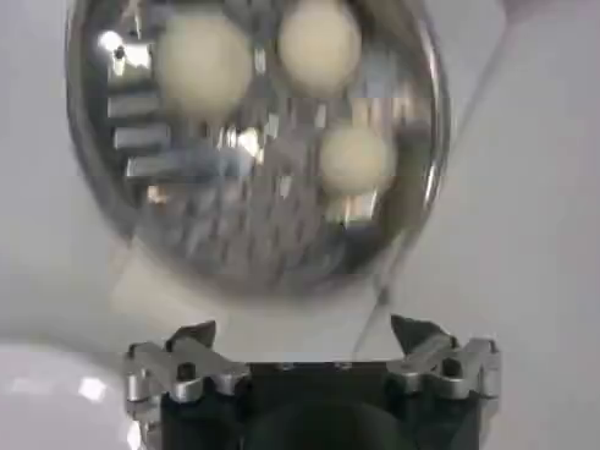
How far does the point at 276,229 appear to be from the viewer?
35.7 cm

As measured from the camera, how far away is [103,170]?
0.911 ft

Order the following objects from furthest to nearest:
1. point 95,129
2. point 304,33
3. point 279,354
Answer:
point 279,354 → point 304,33 → point 95,129

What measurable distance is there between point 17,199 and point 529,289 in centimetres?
59.3

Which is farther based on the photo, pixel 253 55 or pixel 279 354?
pixel 279 354

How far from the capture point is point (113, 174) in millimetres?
285

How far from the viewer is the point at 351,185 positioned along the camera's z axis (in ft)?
1.227

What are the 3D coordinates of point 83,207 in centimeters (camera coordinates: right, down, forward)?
(-22.1, -1.8, 40.5)

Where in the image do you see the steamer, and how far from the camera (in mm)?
[406,208], 353 mm

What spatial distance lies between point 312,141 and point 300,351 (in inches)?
10.87

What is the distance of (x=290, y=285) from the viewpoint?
1.173 feet

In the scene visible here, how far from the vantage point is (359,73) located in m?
0.389

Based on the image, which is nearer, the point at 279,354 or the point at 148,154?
the point at 148,154

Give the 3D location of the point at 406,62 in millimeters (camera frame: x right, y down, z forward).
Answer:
(100, -152, 385)

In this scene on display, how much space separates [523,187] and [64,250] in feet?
1.783

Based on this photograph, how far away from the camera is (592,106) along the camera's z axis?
0.568 m

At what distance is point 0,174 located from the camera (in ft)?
1.231

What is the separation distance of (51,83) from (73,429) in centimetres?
34.7
